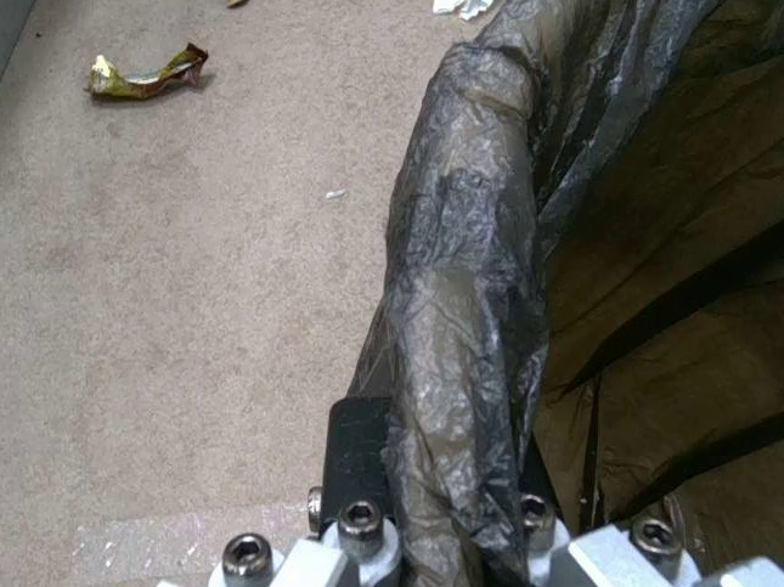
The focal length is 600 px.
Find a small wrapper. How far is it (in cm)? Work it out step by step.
Pixel: (110, 84)
Opposite edges: (89, 81), (200, 67)
Size in the image = √((200 - 89)² + (81 - 67)²) = 112 px
True size ≈ 16.5 cm
Distance = focal length · true size / size in the image = 600 · 16.5 / 112 = 88.4 cm
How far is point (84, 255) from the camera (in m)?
0.732
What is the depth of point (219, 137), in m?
0.839
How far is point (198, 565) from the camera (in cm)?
51.4
